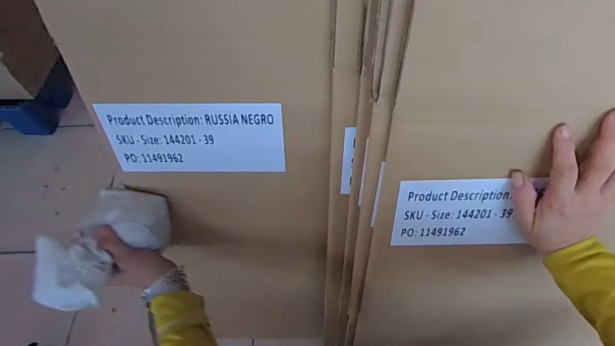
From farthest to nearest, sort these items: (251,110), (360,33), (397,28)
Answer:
(251,110), (360,33), (397,28)

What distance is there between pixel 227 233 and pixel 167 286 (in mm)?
152

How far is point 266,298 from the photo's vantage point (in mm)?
733

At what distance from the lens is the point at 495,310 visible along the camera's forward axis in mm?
609

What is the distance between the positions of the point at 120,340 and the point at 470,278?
820 mm

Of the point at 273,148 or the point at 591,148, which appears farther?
the point at 273,148

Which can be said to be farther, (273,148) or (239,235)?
(239,235)

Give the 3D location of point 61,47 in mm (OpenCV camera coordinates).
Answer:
(-253, -129, 359)

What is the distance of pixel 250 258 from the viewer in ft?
2.170

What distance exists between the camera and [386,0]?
0.267 metres

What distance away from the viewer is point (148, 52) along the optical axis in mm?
347

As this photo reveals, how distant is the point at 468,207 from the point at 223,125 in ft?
0.947

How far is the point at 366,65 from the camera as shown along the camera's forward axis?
321 millimetres

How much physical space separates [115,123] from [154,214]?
138 millimetres

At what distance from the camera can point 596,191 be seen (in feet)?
1.059

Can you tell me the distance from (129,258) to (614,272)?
21.14 inches

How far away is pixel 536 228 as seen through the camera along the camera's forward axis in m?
0.350

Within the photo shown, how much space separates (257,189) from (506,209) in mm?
374

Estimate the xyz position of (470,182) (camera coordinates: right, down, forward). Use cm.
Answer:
(16.8, 0.9, 35.9)

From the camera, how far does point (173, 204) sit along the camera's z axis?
49.5cm

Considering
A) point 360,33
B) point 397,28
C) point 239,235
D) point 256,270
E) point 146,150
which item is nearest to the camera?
point 397,28

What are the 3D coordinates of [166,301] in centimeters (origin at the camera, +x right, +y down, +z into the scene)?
(-17.8, 16.3, 44.2)

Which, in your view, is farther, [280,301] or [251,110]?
[280,301]
